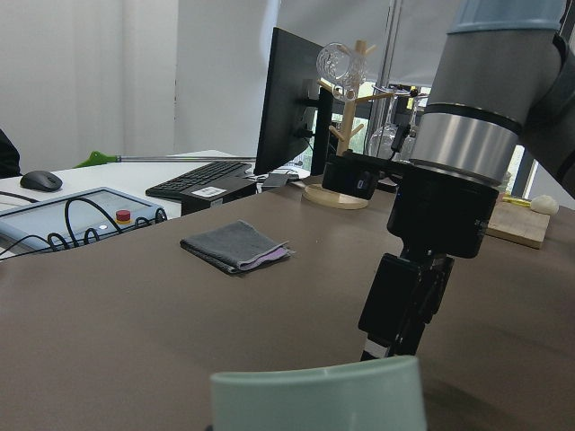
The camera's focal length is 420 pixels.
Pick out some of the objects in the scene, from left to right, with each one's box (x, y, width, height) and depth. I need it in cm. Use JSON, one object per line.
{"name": "black computer mouse", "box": [20, 171, 43, 21], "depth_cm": 106.7}
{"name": "green plastic tool", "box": [75, 151, 180, 17], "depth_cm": 136.3}
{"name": "black keyboard", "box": [146, 161, 105, 39], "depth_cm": 112.0}
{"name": "gray cloth", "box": [181, 220, 110, 54], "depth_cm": 61.5}
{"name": "black box", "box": [181, 177, 76, 39], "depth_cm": 101.7}
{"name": "black computer monitor", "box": [254, 28, 79, 147], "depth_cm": 107.3}
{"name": "clear glass mug", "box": [316, 42, 51, 60], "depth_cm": 82.0}
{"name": "wooden cutting board", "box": [487, 202, 63, 47], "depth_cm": 88.1}
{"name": "white round object", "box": [530, 195, 29, 21], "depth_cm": 97.7}

